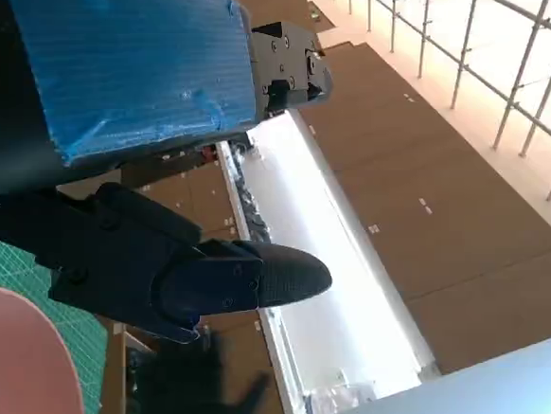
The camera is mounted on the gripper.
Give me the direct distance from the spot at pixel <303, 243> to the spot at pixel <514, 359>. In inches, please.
60.8 inches
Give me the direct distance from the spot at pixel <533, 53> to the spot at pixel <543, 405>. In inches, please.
111.1 inches
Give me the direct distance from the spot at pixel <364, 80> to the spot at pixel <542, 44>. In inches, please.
49.5 inches
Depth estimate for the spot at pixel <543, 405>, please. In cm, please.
84.3 centimeters
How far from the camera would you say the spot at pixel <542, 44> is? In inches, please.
106.4 inches
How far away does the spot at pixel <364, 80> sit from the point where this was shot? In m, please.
3.044 meters
